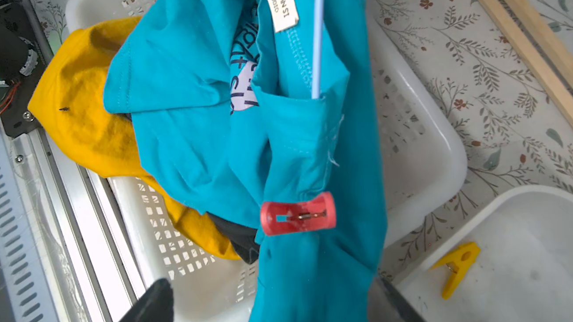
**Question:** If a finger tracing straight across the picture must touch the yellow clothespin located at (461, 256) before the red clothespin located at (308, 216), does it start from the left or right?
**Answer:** right

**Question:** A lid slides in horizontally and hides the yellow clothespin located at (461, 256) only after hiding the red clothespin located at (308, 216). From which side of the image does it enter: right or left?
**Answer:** left

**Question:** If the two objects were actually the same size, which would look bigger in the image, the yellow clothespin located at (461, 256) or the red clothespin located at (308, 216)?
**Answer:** the red clothespin

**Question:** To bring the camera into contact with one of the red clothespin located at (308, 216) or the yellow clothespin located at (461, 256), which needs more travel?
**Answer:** the yellow clothespin

